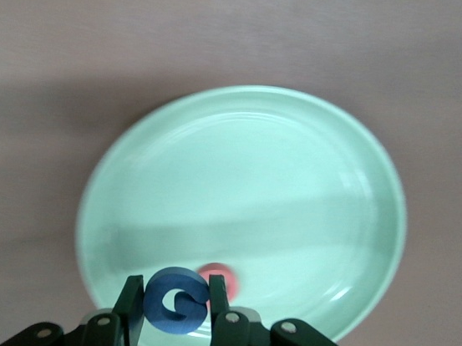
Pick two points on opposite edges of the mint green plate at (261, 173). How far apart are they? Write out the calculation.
Physical span: about 18.7 cm
Opposite edges: (89, 183), (406, 229)
Span in pixels = sqrt((406 - 89)^2 + (229 - 183)^2) = 320 px
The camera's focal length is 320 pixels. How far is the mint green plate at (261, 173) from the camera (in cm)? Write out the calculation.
Depth = focal length * physical span / span in pixels = 320 * 18.7 / 320 = 18.7 cm
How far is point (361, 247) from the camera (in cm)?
21.2
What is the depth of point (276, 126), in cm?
19.2
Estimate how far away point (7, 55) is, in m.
0.18
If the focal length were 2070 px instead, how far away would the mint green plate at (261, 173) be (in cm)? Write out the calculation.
Depth = focal length * physical span / span in pixels = 2070 * 18.7 / 320 = 121.0 cm
